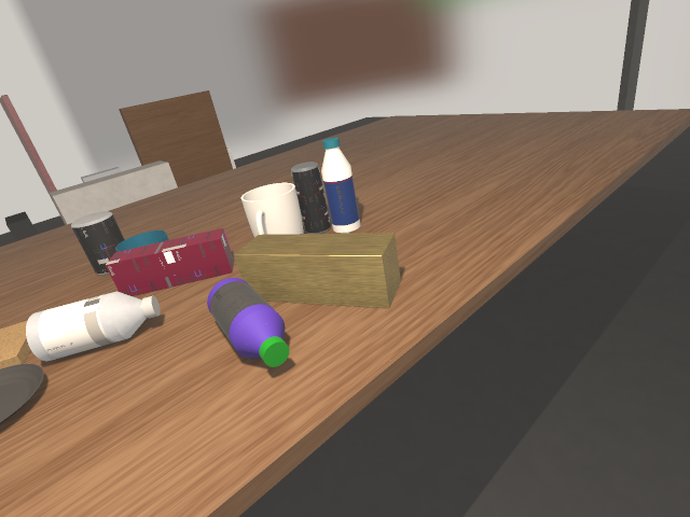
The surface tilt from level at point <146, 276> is 90°.
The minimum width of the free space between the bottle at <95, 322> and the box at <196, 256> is 0.091 meters.
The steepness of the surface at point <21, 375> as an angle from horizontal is 29°.
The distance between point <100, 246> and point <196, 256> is 0.236 meters.
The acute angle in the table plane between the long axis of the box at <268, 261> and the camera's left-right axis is 20°.
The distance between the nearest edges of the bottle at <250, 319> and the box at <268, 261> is 0.017 meters.
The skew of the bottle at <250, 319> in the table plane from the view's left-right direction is 57°.
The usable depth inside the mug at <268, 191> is 0.108 meters.
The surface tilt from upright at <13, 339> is 90°.
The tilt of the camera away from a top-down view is 63°.
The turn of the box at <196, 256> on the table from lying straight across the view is 10°.
